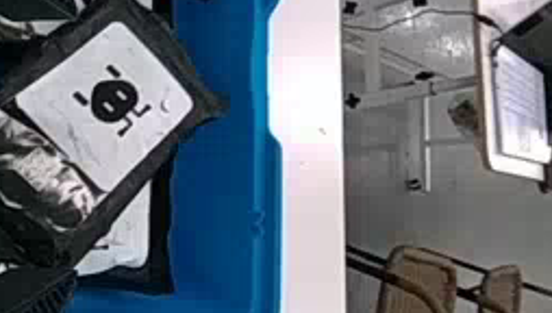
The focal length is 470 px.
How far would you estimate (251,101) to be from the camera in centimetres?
27.6

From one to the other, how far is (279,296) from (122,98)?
137 millimetres

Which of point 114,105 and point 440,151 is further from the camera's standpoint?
point 440,151

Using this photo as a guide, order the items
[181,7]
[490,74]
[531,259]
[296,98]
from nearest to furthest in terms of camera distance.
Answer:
[181,7], [296,98], [490,74], [531,259]

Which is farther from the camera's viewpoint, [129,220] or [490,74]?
[490,74]

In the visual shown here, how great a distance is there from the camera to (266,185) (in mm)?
273

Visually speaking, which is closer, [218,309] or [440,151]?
[218,309]

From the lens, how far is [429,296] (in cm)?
103.0

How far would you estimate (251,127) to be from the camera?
0.275 metres

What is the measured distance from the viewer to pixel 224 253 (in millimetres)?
277

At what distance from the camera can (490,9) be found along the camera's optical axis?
1.041 meters

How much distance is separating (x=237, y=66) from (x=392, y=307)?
3.339 ft

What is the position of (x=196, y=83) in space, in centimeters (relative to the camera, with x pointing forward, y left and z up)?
(24.9, 4.3, 3.9)

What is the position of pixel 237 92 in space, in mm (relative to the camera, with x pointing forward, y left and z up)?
(282, 23, 39)

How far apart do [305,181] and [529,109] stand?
3.110 ft

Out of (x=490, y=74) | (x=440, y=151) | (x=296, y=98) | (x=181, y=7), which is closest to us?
(x=181, y=7)

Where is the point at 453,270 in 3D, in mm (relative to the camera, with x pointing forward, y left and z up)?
(1414, -511, -331)

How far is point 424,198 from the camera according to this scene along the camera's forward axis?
7.720 feet

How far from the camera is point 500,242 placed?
10.407 feet

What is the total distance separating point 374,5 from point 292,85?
0.968m

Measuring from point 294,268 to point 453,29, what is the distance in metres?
2.790

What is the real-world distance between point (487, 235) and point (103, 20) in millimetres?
3144

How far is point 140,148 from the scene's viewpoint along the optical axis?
216 mm
